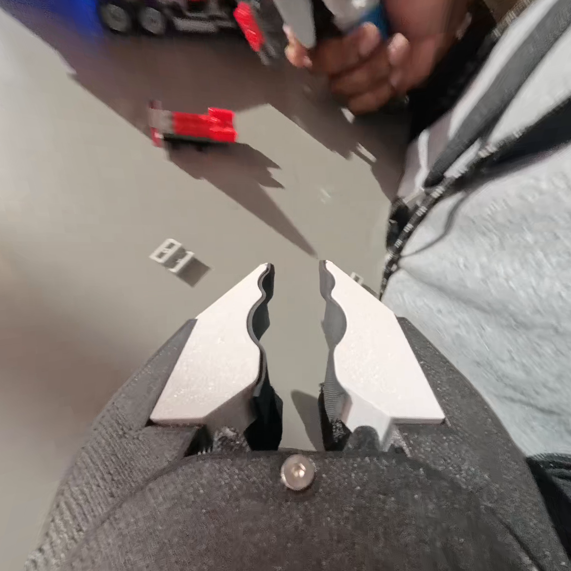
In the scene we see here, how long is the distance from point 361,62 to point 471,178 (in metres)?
0.14

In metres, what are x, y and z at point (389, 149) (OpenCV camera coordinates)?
(0.100, -0.128, 0.250)

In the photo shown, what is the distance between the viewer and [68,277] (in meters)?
0.14

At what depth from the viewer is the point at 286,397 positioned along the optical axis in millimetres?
148

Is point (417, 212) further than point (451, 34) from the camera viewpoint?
No

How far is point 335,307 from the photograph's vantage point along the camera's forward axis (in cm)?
10.0

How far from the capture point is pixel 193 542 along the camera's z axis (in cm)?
4.1

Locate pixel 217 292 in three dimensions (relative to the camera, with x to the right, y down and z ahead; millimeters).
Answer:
(-40, 5, 160)

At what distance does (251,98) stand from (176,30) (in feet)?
0.26

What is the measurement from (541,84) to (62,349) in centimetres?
23.5

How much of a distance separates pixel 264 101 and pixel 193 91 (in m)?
0.06

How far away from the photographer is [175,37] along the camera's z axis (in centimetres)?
22.5

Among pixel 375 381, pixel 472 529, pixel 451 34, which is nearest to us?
pixel 472 529

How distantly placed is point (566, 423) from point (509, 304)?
0.153 ft

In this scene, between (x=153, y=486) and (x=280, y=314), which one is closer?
(x=153, y=486)

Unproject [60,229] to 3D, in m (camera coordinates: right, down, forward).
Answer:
(-0.121, -0.030, 0.150)

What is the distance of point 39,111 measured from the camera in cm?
17.2

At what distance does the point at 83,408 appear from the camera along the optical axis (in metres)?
0.12

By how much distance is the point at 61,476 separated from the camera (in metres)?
0.11

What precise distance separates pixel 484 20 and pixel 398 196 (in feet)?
0.47

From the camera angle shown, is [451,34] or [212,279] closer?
[212,279]

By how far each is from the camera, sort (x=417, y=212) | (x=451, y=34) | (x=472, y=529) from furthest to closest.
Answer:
(x=451, y=34)
(x=417, y=212)
(x=472, y=529)

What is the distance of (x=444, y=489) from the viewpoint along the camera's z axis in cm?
4.6
